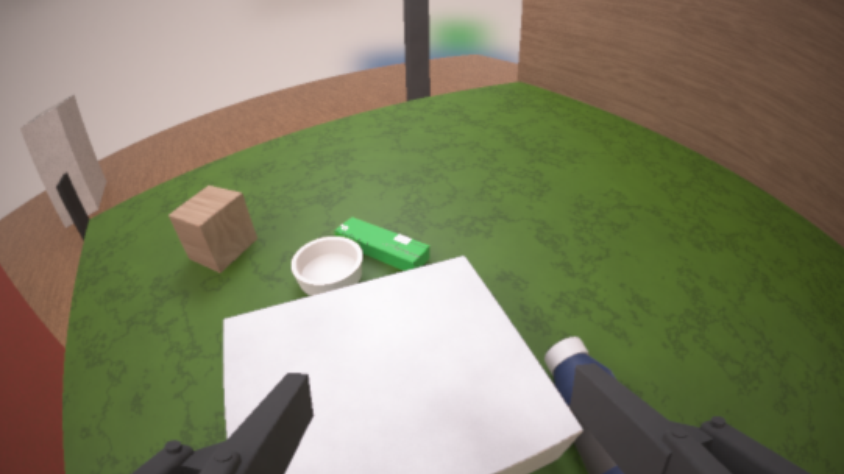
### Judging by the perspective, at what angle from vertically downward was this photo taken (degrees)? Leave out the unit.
53

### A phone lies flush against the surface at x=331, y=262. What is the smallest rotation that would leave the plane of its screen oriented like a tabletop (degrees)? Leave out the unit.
1

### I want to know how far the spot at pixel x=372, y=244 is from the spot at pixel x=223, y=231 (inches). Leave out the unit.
6.1

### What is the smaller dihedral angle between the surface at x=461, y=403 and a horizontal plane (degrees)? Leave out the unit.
0

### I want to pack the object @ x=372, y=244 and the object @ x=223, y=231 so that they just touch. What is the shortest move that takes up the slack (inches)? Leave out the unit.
3.8

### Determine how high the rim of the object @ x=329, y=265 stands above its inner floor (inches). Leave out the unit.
0.6

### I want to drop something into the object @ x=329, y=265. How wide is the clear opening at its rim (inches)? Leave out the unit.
2.3

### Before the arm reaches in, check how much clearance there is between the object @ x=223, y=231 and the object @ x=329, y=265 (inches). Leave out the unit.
3.2

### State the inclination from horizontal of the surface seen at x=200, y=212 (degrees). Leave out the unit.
1

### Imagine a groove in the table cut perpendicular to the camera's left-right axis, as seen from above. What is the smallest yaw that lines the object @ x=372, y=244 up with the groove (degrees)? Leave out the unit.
57

